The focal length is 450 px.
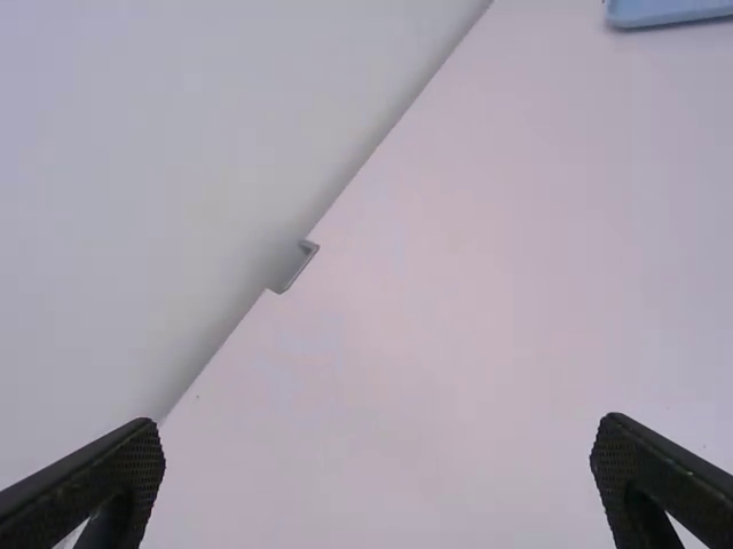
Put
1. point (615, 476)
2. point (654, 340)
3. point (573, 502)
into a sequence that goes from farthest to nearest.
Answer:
point (654, 340)
point (573, 502)
point (615, 476)

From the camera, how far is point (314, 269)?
1.485 ft

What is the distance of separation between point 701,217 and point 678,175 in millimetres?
42

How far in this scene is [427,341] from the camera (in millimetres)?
336

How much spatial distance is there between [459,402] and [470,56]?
1.410 feet

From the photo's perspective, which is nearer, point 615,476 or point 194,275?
point 615,476

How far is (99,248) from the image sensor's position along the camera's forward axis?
37.7 centimetres

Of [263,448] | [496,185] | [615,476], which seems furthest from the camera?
[496,185]

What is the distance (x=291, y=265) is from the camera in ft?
1.676

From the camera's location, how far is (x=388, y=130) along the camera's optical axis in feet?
1.807

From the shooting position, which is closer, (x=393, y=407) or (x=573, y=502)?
(x=573, y=502)

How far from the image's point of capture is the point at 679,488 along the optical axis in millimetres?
69

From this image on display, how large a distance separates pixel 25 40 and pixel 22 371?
254 millimetres

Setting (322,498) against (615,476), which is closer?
(615,476)

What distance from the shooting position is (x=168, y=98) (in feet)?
1.244

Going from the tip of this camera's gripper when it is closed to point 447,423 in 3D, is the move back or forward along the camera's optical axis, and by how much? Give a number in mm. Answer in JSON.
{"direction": "forward", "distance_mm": 197}

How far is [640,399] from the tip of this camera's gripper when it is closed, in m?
0.213

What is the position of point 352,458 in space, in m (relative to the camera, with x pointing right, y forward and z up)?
(-0.017, 0.311, -0.125)

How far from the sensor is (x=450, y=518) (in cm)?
25.8

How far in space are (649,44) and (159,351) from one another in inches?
21.43

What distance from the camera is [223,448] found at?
0.374 m

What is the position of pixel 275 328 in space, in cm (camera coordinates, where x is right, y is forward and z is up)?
(-9.7, 43.0, -4.8)

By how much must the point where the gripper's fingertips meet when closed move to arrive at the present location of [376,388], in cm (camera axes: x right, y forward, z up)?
(-0.1, 24.0, -4.7)

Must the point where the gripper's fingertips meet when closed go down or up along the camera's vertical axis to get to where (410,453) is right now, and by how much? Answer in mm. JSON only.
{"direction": "down", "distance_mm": 80}

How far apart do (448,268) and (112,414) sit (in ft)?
1.135

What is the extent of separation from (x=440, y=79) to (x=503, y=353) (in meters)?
0.377

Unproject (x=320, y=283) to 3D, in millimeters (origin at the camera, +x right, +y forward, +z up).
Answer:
(-55, 435, -4)
